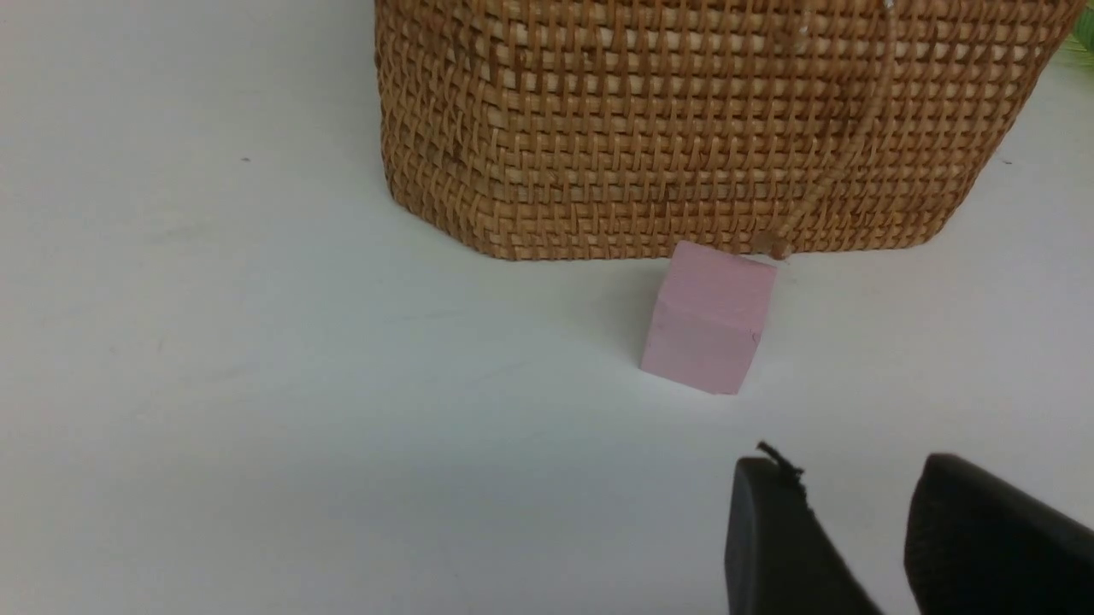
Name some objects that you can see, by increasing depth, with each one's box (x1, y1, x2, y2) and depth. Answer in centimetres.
- pink cube: [641, 242, 777, 394], 24.7 cm
- brown wicker basket: [376, 0, 1086, 259], 25.9 cm

